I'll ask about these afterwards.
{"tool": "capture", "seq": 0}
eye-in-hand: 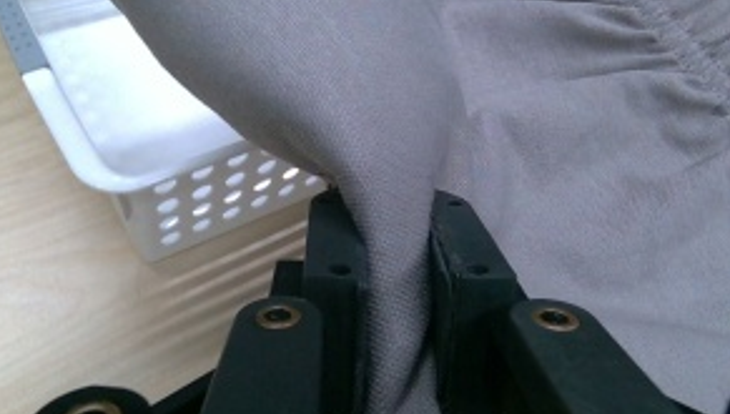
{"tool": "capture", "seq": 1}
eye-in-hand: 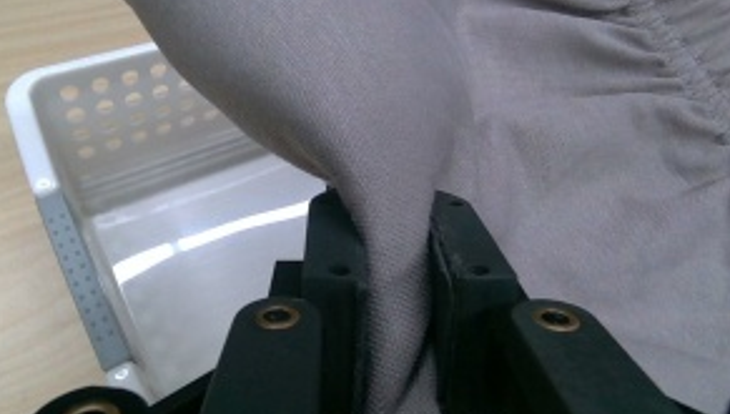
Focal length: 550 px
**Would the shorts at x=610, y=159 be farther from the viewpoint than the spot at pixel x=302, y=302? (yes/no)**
yes

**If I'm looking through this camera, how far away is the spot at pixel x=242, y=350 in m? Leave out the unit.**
0.065

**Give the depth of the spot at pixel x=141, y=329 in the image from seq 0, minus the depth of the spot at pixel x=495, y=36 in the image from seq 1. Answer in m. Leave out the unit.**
0.068

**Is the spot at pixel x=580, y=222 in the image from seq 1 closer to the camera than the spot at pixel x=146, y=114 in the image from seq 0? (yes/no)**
yes

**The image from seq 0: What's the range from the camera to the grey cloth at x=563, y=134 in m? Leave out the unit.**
0.161

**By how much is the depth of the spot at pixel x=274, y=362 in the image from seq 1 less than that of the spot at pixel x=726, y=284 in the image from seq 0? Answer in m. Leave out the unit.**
0.090

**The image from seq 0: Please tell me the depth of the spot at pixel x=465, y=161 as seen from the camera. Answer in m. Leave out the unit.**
0.142

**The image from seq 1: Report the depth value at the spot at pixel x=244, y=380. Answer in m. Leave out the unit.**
0.060

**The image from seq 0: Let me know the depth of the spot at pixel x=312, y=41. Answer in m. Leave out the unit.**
0.100

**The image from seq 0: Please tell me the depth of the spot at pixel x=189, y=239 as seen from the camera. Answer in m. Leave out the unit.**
0.249

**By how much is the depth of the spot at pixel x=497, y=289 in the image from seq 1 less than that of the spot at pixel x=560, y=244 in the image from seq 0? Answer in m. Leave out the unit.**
0.071

